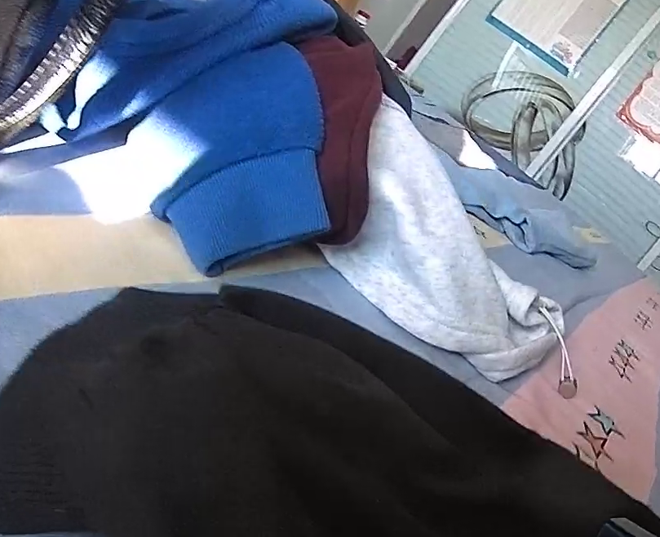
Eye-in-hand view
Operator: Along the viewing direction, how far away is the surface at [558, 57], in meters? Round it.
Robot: About 2.26 m from the camera.
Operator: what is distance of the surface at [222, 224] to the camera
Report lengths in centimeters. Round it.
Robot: I'd estimate 30 cm.
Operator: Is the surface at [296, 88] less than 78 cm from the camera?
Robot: yep
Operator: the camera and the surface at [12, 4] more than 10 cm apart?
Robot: yep
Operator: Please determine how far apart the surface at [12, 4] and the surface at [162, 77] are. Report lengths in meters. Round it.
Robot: It comes to 0.12 m.
